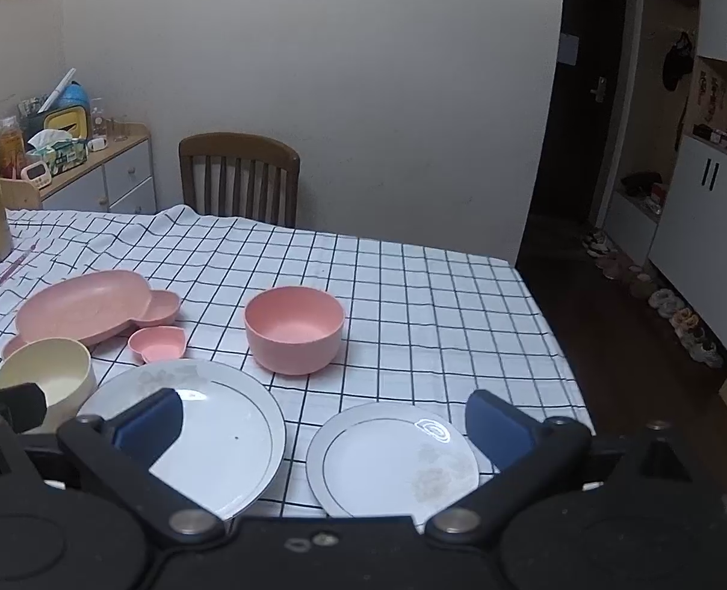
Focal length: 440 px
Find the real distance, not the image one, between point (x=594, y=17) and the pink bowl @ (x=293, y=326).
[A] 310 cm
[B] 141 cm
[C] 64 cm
[A]
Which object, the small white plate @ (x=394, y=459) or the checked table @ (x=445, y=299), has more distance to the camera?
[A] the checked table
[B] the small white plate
[A]
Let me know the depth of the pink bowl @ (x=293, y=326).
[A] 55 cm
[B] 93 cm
[A]
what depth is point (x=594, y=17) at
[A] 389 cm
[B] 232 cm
[B]
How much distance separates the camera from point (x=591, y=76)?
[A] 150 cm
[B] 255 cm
[B]
